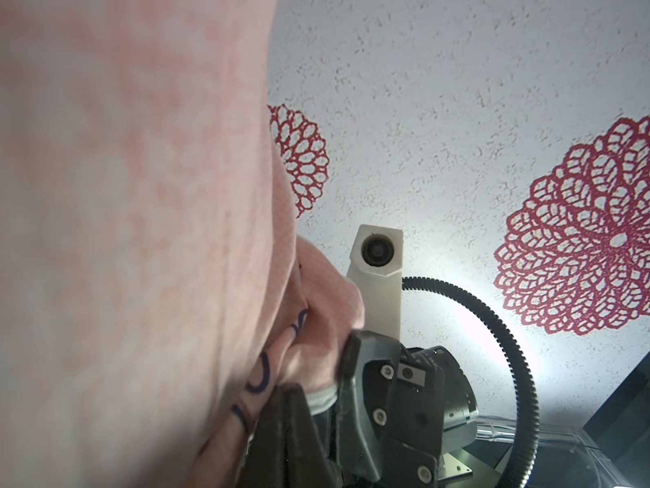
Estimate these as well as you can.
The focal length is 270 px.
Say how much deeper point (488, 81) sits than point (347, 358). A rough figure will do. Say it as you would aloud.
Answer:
Three hundred three millimetres.
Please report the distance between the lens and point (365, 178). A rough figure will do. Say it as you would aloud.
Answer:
Four hundred fifty-one millimetres.
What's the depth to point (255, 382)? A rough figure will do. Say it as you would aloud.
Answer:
Eighty-two millimetres.
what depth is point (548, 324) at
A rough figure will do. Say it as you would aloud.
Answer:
Five hundred eighty-five millimetres.
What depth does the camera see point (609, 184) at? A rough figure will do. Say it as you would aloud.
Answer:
Four hundred eighty-one millimetres.
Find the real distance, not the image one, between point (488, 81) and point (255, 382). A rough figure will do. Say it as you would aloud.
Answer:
Four hundred eighty-four millimetres.
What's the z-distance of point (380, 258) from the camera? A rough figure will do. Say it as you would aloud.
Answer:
Two hundred one millimetres.
